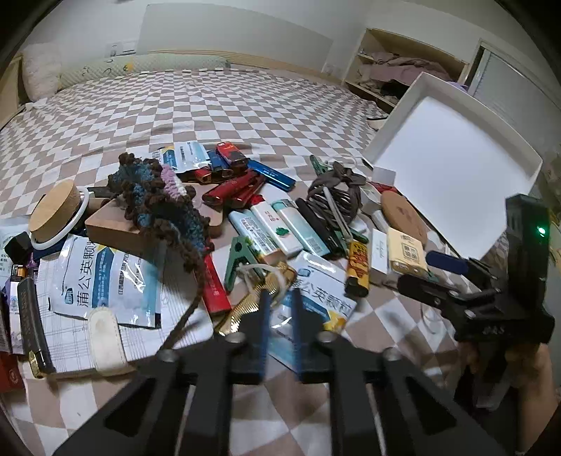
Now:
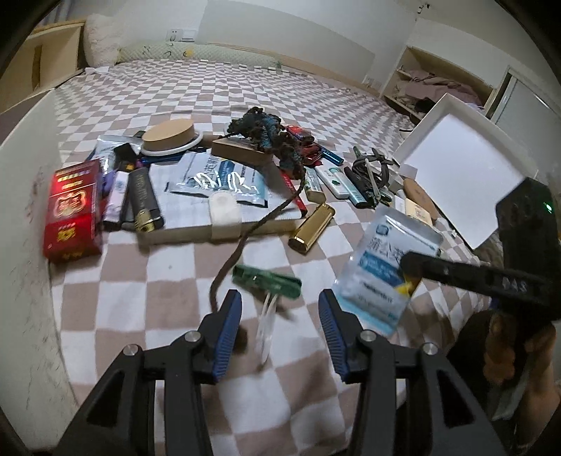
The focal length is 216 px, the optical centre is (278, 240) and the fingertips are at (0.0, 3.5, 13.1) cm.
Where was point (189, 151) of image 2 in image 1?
[71, 234]
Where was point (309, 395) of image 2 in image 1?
out of view
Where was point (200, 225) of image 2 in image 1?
[85, 368]
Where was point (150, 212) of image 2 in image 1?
[35, 355]
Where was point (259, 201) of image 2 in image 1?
[146, 321]
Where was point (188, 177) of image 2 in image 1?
[65, 287]
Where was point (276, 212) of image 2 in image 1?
[175, 335]
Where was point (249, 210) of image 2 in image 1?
[136, 338]
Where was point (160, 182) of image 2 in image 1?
[44, 296]
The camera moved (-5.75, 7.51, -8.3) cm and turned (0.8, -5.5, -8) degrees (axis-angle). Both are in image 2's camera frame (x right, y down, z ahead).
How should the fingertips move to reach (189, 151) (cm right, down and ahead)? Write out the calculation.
In image 1: (71, 234)
Lens distortion: too large to triangulate
Depth by eye ≈ 21.5 cm
Right of the camera ≈ -10.0 cm
Down from the camera ≈ -10.1 cm
Offset = (right, down, depth) − fingertips = (-10.0, -10.1, 21.5) − (0.0, 3.5, 13.1) = (-10.0, -13.6, 8.4) cm
Would closing now pinch that exact spot? no
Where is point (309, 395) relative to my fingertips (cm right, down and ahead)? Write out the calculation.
In image 1: out of view, so can't triangulate
Depth by eye ≈ 11.4 cm
Right of the camera ≈ 2.0 cm
Down from the camera ≈ 10.1 cm
Offset = (right, down, depth) − fingertips = (2.0, 10.1, 11.4) − (0.0, 3.5, 13.1) = (2.0, 6.6, -1.7) cm
Would closing now pinch that exact spot? no
